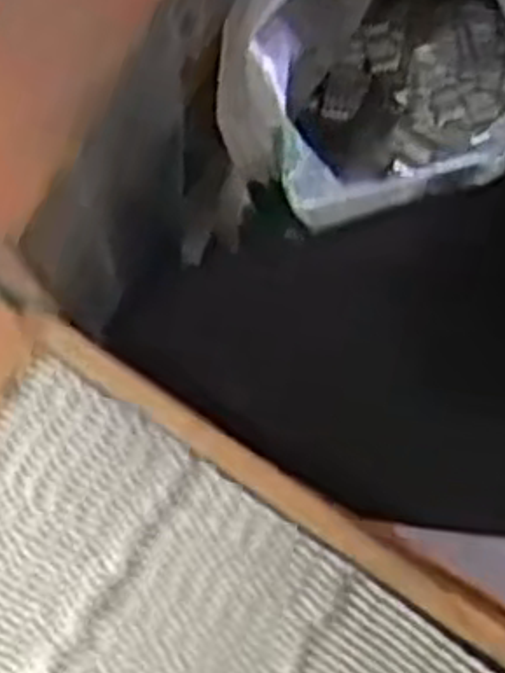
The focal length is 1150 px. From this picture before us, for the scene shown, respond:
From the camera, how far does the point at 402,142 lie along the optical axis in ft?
3.01

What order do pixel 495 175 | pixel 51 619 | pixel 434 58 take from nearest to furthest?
pixel 51 619
pixel 495 175
pixel 434 58

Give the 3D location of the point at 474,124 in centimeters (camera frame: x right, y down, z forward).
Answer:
(18.2, -17.4, 93.7)

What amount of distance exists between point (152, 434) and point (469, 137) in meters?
0.55

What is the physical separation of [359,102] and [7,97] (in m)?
0.64

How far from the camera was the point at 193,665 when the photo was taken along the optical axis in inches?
18.56

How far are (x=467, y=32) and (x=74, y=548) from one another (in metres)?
0.64

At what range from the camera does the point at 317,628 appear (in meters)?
0.47

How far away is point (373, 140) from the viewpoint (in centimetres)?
93.5

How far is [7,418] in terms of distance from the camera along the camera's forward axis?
471 mm

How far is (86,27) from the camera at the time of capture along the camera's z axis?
0.31 meters

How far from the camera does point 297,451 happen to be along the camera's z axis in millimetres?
589

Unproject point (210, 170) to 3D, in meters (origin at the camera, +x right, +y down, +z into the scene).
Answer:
(-0.035, -0.137, 0.939)

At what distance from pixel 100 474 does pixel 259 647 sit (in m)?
0.09

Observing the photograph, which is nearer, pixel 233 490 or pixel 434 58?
pixel 233 490

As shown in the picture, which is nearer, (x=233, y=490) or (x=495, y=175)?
(x=233, y=490)

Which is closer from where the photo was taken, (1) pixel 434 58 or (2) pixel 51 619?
(2) pixel 51 619

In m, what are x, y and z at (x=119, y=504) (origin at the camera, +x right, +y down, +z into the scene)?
(-0.054, 0.068, 0.474)

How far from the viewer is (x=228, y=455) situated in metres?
0.48

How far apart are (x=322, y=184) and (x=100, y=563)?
269mm

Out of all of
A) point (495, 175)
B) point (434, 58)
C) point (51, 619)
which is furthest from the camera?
point (434, 58)

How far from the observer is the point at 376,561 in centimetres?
48.3
